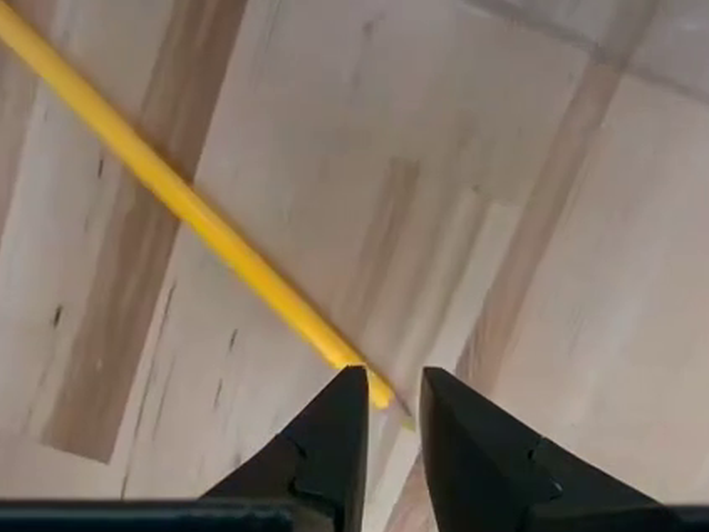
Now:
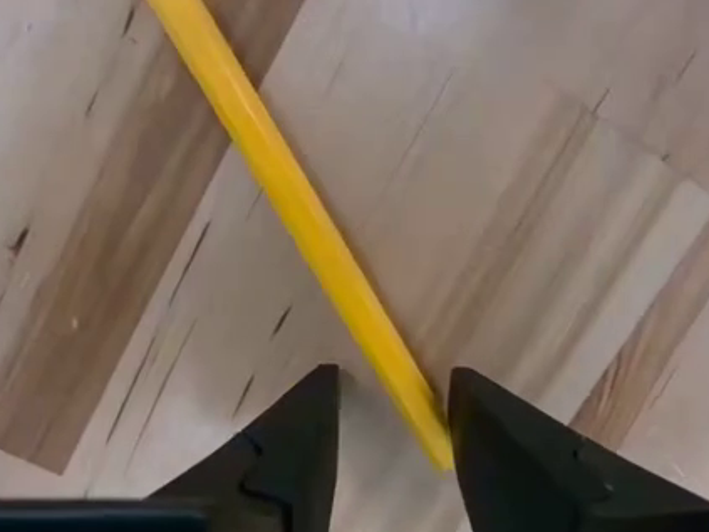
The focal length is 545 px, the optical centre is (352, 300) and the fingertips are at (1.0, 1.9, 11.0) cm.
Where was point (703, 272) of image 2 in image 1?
[523, 261]
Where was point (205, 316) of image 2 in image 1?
[182, 346]
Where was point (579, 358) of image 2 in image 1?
[447, 330]
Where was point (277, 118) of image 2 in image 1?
[209, 201]
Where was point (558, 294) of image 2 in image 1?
[422, 290]
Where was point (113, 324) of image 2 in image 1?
[123, 361]
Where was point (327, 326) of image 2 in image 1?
[269, 337]
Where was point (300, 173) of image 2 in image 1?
[233, 232]
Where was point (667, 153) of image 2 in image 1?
[476, 185]
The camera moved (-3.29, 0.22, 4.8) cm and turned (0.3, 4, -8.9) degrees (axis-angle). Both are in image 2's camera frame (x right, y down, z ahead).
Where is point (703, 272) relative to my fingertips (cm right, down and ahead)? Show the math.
Match in image 1: (523, 261)
Lens distortion: small
With the camera's turn undone = (523, 261) rotated by (-0.3, -4, 8.9) degrees = (486, 288)
Disparity in x = 486 - 703 = -217 px
Pixels from centre = 486 - 352 = 134 px
Depth = (focal length * move right - pixels from centre * move ahead) / disparity = (545 * (-3.29) - 134 * 4.8) / (-217) = (-1793.05 - 643.2) / (-217) = -2436.25 / (-217) = 11.2 cm
Right of the camera = (x - centre x) * depth / focal length = (703 - 352) * 11.2 / 545 = 7.2 cm
Down from the camera = (y - centre y) * depth / focal length = (272 - 300) * 11.2 / 545 = -0.6 cm
Offset = (right, down, depth) - fingertips = (7.2, -0.6, 11.2) - (1.0, 1.9, 11.0) = (6.2, -2.5, 0.2) cm
Would the fingertips close on that exact spot? no
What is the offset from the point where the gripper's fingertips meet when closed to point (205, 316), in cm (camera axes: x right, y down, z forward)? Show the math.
Match in image 1: (182, 346)
Lens distortion: small
With the camera's turn undone = (182, 346) rotated by (-0.3, -4, 8.9) degrees = (134, 320)
Disparity in x = 134 - 205 = -71 px
Pixels from centre = 134 - 352 = -218 px
Depth = (focal length * move right - pixels from centre * move ahead) / disparity = (545 * (-3.29) - (-218) * 4.8) / (-71) = (-1793.05 - (-1046.4)) / (-71) = -746.65 / (-71) = 10.5 cm
Right of the camera = (x - centre x) * depth / focal length = (205 - 352) * 10.5 / 545 = -2.8 cm
Down from the camera = (y - centre y) * depth / focal length = (316 - 300) * 10.5 / 545 = 0.3 cm
Offset = (right, down, depth) - fingertips = (-2.8, 0.3, 10.5) - (1.0, 1.9, 11.0) = (-3.8, -1.6, -0.5) cm
Would the fingertips close on that exact spot? maybe
